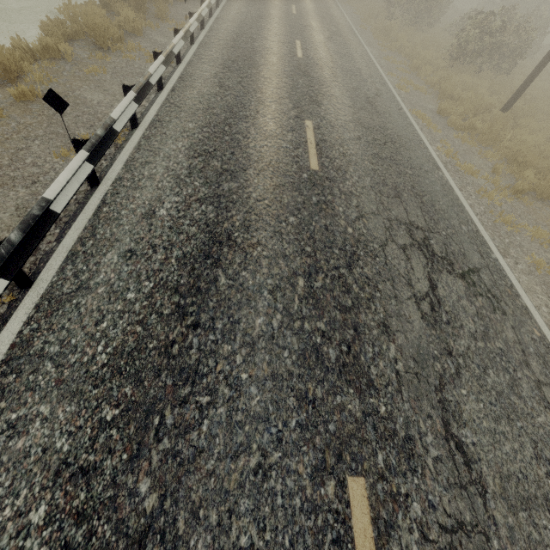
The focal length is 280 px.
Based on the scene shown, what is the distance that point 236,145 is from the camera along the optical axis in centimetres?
577

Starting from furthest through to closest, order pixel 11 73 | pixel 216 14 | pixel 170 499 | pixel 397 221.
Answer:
pixel 216 14 > pixel 11 73 > pixel 397 221 > pixel 170 499

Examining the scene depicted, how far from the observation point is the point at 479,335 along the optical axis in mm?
3980

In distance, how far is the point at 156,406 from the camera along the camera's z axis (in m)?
2.68

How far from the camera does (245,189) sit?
4930 mm

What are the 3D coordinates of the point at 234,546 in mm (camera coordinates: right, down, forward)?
(-324, 2153, 2184)

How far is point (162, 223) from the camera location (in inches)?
163

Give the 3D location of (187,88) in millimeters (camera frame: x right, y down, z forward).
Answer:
(-2254, -4807, 7105)

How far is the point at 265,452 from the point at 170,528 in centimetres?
92

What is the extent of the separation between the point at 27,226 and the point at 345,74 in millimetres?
11259

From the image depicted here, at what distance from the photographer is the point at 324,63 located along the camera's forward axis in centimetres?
1038

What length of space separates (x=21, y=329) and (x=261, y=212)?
343 cm

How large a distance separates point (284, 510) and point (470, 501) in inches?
73.1

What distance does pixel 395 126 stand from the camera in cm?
813

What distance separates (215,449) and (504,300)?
4.96m

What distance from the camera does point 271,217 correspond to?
15.1ft

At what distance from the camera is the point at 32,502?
2162mm

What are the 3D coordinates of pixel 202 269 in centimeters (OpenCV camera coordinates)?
(-99, -8, 374)

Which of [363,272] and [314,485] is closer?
[314,485]

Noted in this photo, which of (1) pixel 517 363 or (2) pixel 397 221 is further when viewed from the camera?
(2) pixel 397 221

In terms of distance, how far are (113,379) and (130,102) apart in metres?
4.57

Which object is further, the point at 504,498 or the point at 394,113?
the point at 394,113

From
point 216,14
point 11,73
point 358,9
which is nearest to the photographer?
point 11,73
